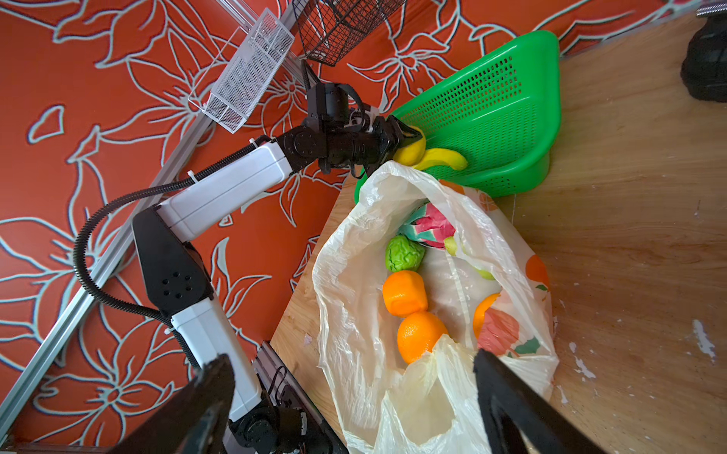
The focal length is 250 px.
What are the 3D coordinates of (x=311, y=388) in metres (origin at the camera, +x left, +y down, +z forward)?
(0.088, 0.324, 0.522)

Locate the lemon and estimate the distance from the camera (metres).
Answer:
[413,152], 0.517 metres

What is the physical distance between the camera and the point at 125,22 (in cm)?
57.0

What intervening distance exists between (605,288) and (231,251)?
75.3 centimetres

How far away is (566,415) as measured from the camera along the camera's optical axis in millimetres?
253

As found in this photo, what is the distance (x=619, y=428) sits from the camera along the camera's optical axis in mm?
227

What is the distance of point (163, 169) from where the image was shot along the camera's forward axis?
0.593m

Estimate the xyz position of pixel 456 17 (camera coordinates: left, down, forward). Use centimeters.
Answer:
(-20.3, -37.8, 50.8)

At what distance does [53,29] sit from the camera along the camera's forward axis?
50.7cm

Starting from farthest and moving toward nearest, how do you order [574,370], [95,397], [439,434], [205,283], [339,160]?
[95,397]
[339,160]
[205,283]
[574,370]
[439,434]

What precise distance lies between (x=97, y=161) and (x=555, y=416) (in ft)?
2.598

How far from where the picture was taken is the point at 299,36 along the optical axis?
2.283ft

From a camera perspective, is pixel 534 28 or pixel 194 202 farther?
pixel 534 28

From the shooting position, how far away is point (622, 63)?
37.6 cm

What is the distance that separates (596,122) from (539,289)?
0.269 meters

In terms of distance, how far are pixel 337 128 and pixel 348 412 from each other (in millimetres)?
395

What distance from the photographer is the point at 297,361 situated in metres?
0.597

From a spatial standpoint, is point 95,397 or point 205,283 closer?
point 205,283
